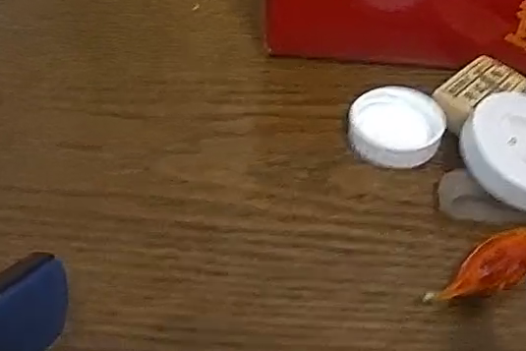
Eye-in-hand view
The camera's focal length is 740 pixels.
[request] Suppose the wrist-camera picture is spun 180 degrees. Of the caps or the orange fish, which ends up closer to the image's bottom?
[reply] the caps
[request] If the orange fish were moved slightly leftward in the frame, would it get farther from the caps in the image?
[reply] no
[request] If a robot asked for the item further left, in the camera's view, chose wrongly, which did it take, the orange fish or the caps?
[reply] the orange fish
